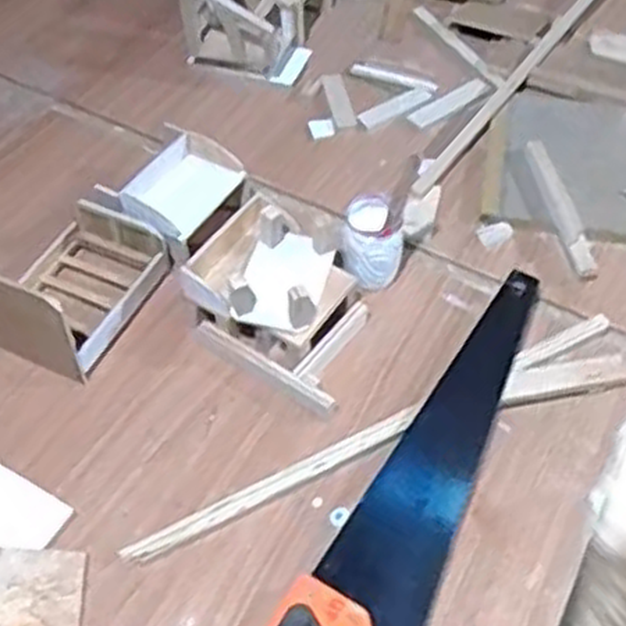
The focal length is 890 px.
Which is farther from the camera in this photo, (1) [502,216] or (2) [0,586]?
(1) [502,216]

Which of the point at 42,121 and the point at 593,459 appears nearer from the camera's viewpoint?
the point at 593,459

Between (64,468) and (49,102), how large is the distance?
539 millimetres

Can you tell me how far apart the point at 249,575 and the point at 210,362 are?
0.223 metres

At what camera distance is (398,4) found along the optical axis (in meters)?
1.284

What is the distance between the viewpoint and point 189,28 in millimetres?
1165

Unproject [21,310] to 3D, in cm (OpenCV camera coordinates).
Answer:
(-27.4, -0.3, 84.2)

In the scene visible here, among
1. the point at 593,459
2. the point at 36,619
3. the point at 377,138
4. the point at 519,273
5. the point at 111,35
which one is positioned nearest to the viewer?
the point at 36,619

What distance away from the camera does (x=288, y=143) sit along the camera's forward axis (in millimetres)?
1109

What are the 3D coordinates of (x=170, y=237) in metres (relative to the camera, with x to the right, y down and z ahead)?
(-0.150, -0.080, 0.936)

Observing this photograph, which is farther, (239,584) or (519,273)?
(519,273)

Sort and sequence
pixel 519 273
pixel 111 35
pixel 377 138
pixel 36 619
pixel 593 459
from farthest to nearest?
pixel 111 35 → pixel 377 138 → pixel 519 273 → pixel 593 459 → pixel 36 619

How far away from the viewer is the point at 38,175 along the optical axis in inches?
42.21

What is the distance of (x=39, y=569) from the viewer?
762mm

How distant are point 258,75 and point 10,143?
0.331 m

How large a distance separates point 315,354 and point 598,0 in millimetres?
780

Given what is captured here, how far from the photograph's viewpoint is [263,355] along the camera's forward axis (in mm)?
903

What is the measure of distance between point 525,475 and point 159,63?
2.367 feet

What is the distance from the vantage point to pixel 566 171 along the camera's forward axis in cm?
105.2

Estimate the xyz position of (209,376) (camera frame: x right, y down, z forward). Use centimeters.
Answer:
(-10.4, 6.3, 90.4)

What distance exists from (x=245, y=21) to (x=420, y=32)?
276 millimetres

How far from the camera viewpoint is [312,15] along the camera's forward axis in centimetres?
128.8

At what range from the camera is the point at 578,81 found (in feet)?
3.808
